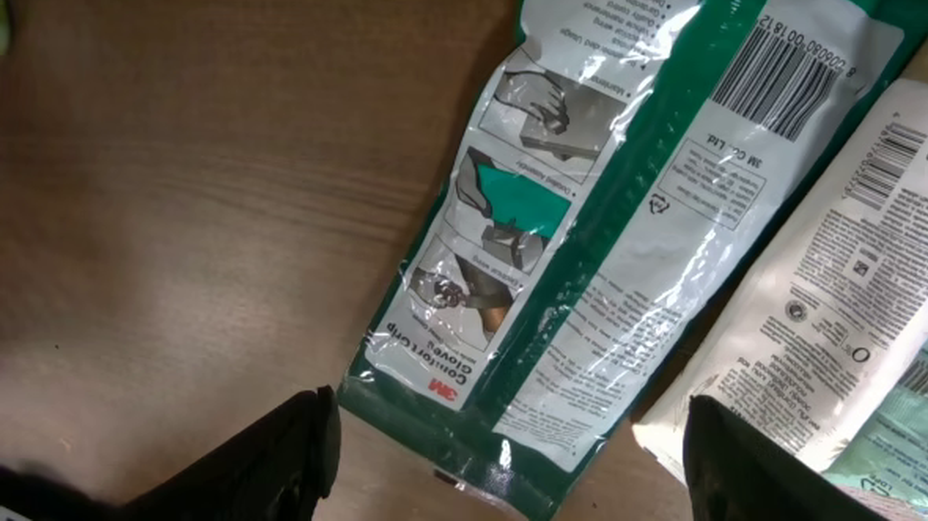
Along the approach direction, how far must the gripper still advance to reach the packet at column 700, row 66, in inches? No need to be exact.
roughly 5 in
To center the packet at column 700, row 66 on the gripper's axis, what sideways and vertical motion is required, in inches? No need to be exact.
3 in to the right; 2 in up
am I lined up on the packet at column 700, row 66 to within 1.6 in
nope
